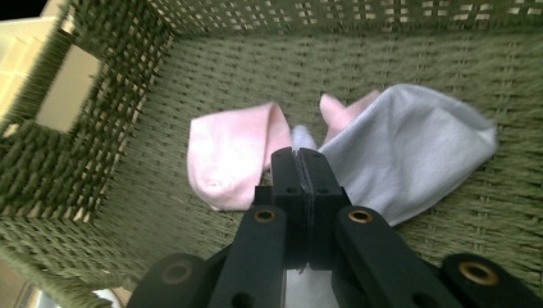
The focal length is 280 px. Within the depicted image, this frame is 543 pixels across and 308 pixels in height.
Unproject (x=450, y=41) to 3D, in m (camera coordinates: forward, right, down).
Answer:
(0.211, 0.137, -0.085)

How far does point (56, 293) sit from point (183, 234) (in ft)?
0.365

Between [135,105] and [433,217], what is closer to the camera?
[433,217]

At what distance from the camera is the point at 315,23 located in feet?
0.849

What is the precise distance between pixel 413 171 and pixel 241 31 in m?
0.232

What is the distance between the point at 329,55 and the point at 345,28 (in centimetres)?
2.9

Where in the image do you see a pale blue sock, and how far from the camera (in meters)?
[410,159], 0.173 meters

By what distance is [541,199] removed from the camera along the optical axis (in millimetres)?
164

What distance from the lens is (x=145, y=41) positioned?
321 mm

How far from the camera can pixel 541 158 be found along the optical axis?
6.65 inches

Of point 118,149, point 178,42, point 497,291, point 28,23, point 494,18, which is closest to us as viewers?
point 497,291

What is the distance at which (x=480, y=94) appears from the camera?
0.193m

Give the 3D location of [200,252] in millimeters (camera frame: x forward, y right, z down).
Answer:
(244, -62, 87)

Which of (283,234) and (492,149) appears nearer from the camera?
(283,234)

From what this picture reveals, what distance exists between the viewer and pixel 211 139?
9.89 inches

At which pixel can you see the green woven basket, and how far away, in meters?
(96,193), 0.302 meters

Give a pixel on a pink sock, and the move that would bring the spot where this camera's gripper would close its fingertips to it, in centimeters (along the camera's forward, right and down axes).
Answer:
(233, 154), offset (12.8, -4.1, -0.5)

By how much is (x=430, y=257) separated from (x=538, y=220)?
0.062 meters

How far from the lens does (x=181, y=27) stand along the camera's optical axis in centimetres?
33.6

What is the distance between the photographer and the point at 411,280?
5.1 centimetres
